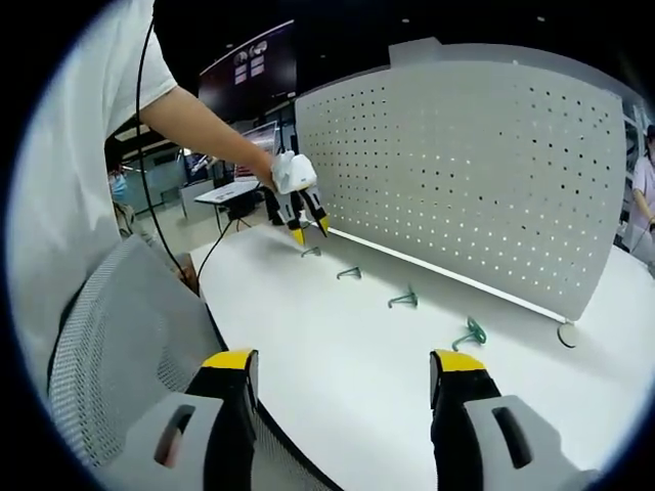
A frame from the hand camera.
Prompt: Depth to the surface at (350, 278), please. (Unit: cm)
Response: The depth is 38.0 centimeters.

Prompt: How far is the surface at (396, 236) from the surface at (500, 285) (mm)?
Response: I'd say 225 millimeters.

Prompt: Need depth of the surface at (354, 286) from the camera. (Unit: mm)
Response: Looks like 358 millimeters.

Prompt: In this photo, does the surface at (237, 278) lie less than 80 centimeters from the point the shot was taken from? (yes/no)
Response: Yes.

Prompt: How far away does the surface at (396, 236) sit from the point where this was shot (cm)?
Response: Approximately 42.3 centimeters.

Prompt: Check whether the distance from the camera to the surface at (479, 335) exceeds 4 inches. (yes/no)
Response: Yes.

